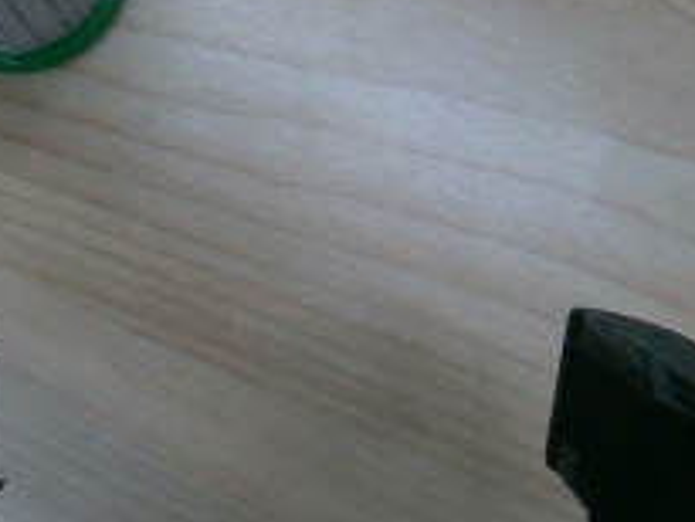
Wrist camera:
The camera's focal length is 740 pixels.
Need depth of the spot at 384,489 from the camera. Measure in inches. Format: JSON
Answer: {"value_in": 5.1}
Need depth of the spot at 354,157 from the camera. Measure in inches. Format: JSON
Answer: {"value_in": 4.9}
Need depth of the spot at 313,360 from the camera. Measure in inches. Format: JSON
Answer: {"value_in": 5.0}
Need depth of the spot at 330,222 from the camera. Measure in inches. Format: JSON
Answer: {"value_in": 4.9}
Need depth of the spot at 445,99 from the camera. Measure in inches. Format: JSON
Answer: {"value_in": 5.0}
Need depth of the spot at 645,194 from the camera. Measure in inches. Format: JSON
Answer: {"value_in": 5.4}
